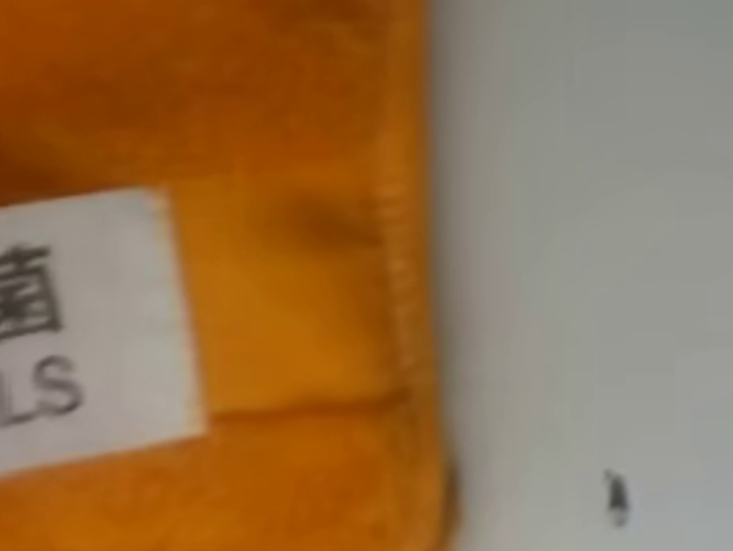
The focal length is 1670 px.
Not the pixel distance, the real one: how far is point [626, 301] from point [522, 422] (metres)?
~0.019 m.
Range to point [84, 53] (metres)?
~0.184 m.
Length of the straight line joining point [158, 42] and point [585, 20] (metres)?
~0.048 m.
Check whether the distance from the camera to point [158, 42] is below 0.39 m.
Yes.
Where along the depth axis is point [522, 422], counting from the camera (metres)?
~0.199 m.
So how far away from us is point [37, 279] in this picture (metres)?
~0.182 m.
